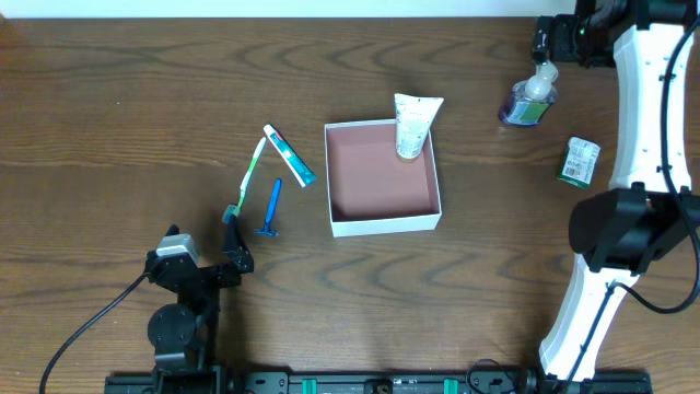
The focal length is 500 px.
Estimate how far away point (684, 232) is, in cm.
51.0
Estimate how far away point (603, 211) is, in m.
0.523
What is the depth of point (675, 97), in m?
0.511
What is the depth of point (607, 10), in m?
0.558
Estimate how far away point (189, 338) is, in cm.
59.3
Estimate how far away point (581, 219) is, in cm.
57.8
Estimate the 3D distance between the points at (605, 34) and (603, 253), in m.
0.271
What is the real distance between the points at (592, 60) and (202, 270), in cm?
62.2
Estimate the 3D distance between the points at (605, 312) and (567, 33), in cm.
38.4
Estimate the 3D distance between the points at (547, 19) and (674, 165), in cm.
31.9
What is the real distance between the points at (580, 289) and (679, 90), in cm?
24.8
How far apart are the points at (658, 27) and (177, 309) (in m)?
0.621
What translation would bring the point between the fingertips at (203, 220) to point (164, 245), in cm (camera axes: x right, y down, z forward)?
-4.8, 3.5, -3.3
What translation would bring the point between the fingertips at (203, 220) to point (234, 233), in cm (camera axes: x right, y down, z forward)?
5.6, 1.7, -4.1
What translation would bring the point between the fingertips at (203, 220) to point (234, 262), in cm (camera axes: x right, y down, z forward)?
5.9, 5.7, -5.3
